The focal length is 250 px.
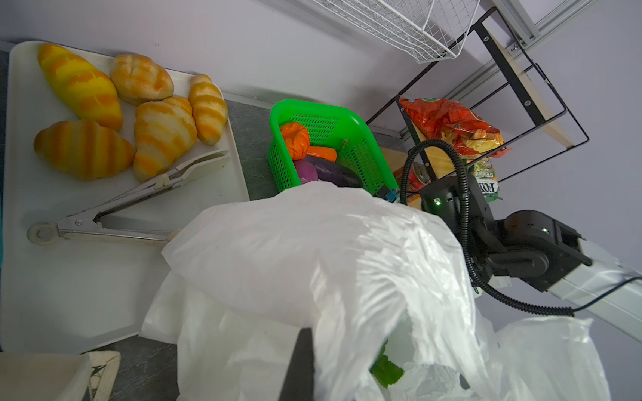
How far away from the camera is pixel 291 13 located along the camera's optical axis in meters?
0.43

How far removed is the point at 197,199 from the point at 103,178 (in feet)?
0.38

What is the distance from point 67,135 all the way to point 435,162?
0.57 metres

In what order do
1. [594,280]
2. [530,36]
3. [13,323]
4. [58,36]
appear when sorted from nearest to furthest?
1. [13,323]
2. [594,280]
3. [58,36]
4. [530,36]

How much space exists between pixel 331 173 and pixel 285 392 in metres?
0.47

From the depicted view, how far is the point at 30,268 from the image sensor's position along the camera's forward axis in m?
0.24

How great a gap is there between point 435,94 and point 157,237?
2.722ft

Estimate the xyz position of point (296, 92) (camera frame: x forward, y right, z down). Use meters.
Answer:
(0.599, -0.059, -0.240)

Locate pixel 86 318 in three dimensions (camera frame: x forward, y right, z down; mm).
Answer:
(256, -248, 116)

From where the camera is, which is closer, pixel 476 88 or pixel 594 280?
pixel 594 280

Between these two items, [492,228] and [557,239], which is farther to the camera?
[492,228]

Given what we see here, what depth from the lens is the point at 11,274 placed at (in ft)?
0.76

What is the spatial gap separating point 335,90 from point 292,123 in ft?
0.79

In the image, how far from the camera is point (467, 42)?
2.114ft

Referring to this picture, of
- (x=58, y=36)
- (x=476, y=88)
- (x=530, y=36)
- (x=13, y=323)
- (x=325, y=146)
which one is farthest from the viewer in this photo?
(x=476, y=88)

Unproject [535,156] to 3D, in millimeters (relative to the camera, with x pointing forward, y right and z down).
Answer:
(695, 567, -109)

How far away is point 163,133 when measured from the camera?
34.3 centimetres

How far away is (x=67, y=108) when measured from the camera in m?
0.32

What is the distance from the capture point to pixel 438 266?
0.12m

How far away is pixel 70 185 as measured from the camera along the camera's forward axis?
288 millimetres

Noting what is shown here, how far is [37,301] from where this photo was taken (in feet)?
0.78

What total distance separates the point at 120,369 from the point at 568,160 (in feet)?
3.12

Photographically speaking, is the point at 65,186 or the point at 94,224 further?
the point at 65,186
